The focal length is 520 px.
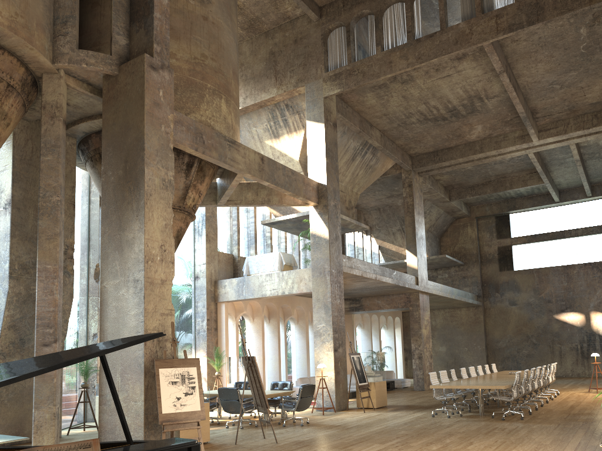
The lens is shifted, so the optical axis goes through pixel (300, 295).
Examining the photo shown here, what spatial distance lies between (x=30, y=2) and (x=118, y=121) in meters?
2.06

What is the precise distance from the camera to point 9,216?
32.4 feet

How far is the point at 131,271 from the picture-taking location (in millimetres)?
8123

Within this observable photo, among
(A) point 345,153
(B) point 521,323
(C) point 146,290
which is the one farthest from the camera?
(B) point 521,323

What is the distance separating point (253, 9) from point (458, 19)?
843 centimetres

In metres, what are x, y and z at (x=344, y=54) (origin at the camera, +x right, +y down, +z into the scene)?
(1.25, -6.89, 14.77)

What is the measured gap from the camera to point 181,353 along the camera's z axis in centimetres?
5576

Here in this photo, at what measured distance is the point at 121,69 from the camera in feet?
28.5

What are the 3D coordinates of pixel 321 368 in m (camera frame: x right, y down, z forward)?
(0.55, 1.99, 14.02)

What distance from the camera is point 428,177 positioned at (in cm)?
2290

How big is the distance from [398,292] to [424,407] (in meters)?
6.99

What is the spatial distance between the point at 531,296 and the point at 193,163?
21.2 m

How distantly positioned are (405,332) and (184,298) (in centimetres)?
3583

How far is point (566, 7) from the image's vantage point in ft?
37.2

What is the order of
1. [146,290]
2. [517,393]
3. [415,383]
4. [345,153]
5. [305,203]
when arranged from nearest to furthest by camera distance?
[146,290] < [517,393] < [305,203] < [345,153] < [415,383]

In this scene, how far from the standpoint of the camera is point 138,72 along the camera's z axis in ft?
27.7

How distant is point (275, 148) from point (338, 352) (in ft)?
23.8

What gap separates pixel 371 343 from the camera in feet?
84.4

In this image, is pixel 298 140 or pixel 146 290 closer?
pixel 146 290

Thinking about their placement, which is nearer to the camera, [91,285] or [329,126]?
[91,285]

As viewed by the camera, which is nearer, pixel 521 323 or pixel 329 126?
pixel 329 126

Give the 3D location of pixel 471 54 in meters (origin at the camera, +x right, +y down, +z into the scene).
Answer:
(4.57, -6.43, 13.81)

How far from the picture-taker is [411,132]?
1857cm
